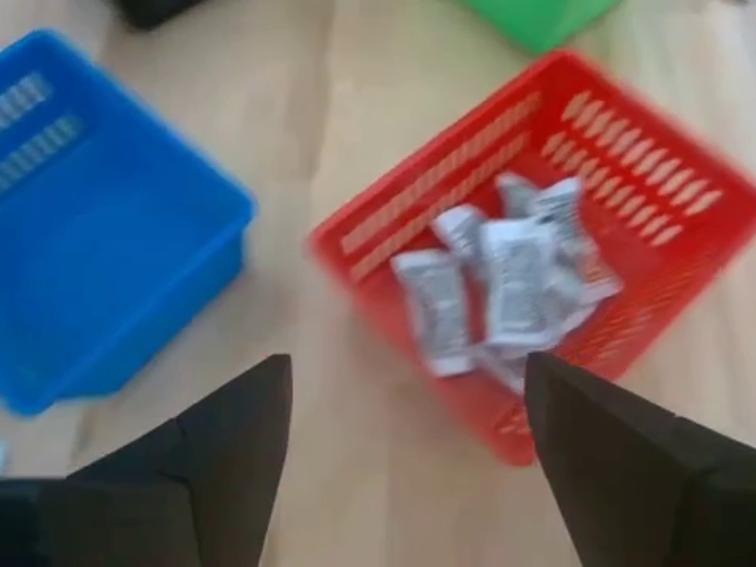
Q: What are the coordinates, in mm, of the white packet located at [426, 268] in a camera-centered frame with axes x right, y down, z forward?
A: 28, -8, 240
